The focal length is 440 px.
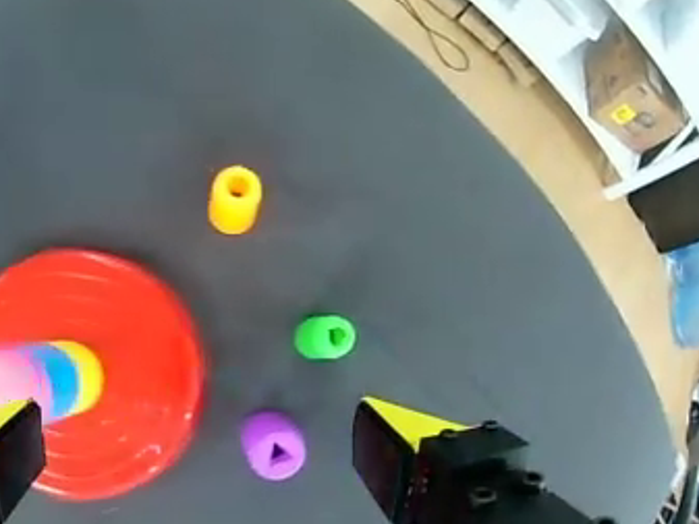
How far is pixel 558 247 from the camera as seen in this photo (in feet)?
1.259

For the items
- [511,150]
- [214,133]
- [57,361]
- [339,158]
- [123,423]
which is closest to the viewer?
[57,361]

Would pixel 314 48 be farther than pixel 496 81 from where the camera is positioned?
No

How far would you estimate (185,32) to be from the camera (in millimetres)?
313

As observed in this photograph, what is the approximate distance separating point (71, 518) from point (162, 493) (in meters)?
0.071

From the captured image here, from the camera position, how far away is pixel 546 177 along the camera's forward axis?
136.1 cm

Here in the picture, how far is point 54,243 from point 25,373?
0.153m

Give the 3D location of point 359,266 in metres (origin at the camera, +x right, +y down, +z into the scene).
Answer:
(0.008, 0.003, 0.318)

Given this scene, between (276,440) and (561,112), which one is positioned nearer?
(276,440)

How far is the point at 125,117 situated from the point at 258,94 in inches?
4.13

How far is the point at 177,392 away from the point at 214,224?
11.6 cm

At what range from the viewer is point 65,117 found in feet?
0.883

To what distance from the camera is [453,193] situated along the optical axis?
1.166 ft

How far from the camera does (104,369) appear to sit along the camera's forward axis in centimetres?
23.0

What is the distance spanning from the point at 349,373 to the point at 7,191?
285 millimetres

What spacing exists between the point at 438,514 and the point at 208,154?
11.16 inches

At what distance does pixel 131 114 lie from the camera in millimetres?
286

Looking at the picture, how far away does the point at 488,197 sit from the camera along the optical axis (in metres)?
0.366

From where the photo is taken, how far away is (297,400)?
28.7 cm

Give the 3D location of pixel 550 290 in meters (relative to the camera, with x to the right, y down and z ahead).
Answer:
(0.187, 0.026, 0.371)

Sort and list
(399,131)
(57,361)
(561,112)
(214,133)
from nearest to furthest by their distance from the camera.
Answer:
(57,361), (214,133), (399,131), (561,112)

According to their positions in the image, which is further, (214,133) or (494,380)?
(494,380)

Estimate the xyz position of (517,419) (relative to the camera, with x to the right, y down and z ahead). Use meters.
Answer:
(0.151, 0.129, 0.339)
